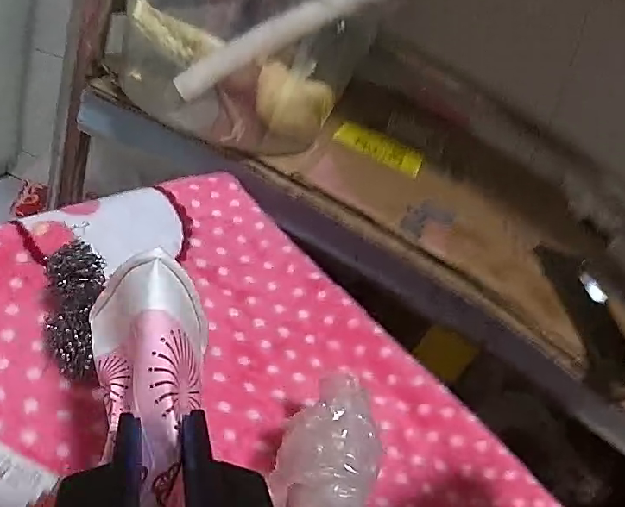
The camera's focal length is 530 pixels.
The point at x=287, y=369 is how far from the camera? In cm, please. 30 cm
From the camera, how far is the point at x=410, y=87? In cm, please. 74 cm
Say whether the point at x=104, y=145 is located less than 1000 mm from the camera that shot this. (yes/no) yes
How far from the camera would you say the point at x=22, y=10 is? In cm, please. 84 cm
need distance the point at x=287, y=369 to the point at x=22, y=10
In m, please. 0.92 m
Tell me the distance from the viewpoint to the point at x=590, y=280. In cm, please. 47 cm
